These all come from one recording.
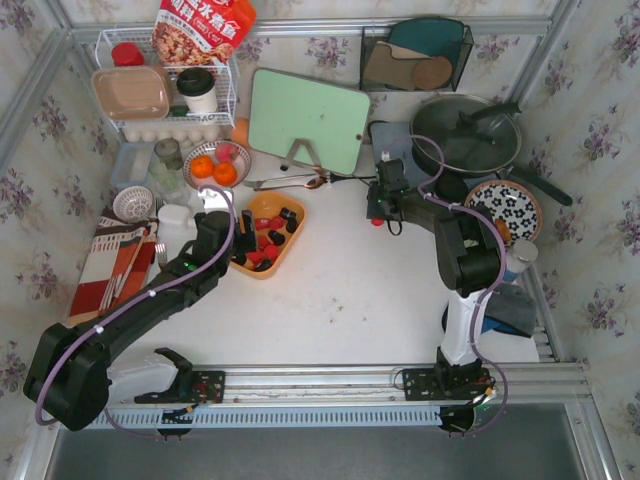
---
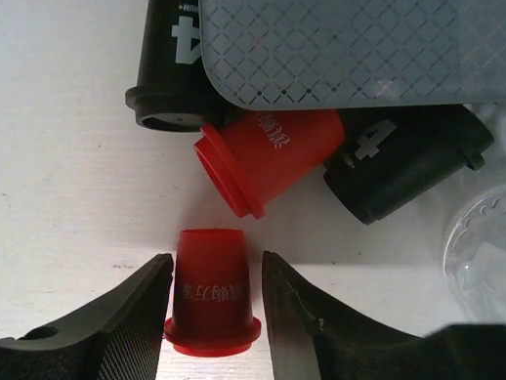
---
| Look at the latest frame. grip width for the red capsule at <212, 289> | 2.9 cm |
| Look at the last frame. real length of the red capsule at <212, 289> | 4.5 cm |
